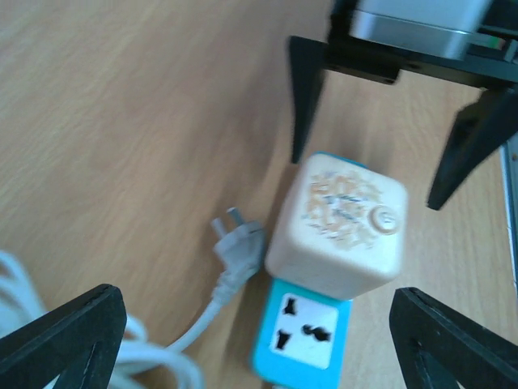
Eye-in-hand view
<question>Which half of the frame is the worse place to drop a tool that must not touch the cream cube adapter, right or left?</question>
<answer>right</answer>
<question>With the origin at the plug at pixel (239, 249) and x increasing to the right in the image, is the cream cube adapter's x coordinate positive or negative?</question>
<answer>positive</answer>
